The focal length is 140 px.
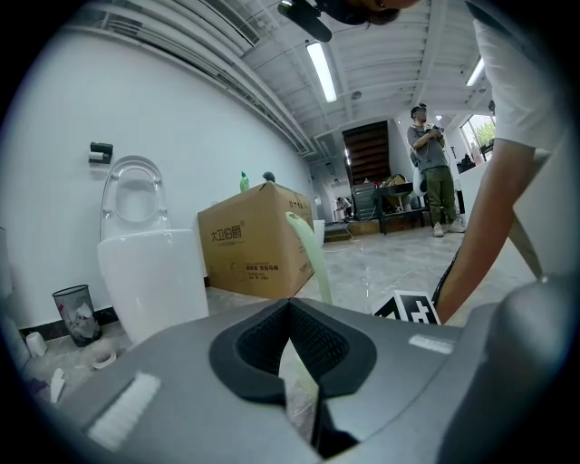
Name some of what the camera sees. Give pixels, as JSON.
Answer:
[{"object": "person", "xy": [433, 169]}, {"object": "handle", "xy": [315, 255]}]

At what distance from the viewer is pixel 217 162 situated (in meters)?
1.317

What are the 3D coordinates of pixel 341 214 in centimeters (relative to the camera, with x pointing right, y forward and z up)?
(193.1, 503.3, 66.3)

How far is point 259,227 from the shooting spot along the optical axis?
2.466 feet

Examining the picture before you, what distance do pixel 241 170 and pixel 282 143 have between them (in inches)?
70.13

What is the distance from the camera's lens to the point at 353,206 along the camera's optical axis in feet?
10.377

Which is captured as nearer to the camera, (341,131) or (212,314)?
(212,314)

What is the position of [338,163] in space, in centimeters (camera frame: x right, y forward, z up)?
(181.0, 472.4, 258.9)

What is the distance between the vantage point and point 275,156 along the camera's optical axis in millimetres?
2514

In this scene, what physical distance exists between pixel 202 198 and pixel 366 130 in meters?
4.292

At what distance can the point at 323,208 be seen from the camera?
4979 mm

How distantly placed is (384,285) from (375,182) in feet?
10.029

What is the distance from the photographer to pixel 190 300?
0.338 m

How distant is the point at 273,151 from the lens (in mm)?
2428

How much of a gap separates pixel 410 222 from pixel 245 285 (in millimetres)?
3002

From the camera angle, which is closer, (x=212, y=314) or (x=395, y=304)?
(x=395, y=304)

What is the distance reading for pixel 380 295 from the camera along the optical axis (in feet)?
1.847

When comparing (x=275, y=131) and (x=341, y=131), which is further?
(x=341, y=131)
